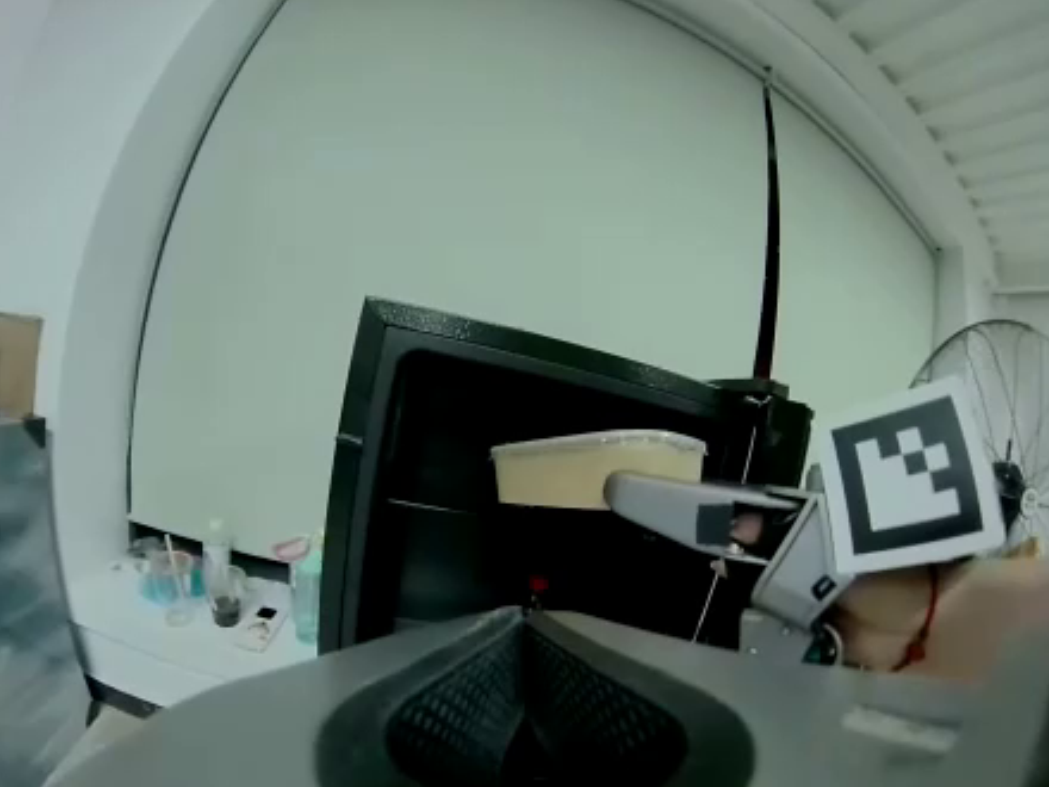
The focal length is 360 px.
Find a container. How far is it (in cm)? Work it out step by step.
Location: (561, 473)
Opposite edges: (596, 432), (605, 508)
Apparent span = sqrt((605 - 596)^2 + (508 - 432)^2) = 77 px
Actual span ≈ 5.2 cm
Depth = focal length * actual span / apparent span = 360 * 5.2 / 77 = 24.3 cm
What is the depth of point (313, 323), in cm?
75.3
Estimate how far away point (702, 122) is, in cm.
89.7
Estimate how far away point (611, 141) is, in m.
0.844
